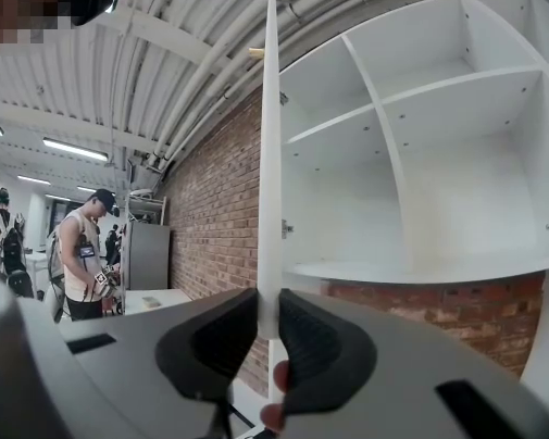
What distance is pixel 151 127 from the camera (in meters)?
1.888

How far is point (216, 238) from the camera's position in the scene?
3.956ft

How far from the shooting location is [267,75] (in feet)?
0.414

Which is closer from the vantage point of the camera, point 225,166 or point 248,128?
point 248,128

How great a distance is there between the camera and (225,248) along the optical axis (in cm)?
110.8

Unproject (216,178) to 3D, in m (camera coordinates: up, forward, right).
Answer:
(0.349, 1.328, -0.494)

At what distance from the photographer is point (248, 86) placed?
1129 millimetres

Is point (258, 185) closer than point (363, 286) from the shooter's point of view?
No

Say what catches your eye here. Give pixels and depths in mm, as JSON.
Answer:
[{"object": "door", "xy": [271, 151], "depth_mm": 118}]

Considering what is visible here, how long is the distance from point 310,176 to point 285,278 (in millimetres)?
343

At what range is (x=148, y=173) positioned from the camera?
106.48 inches

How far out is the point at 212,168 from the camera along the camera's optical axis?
141.8 centimetres

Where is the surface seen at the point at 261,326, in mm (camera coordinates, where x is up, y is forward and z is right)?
(-77, 106, -9)

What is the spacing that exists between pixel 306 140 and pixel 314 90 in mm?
315

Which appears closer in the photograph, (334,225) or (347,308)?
(347,308)

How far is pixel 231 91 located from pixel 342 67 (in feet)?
3.532

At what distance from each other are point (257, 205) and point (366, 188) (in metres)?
0.605

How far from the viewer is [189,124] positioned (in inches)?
56.67
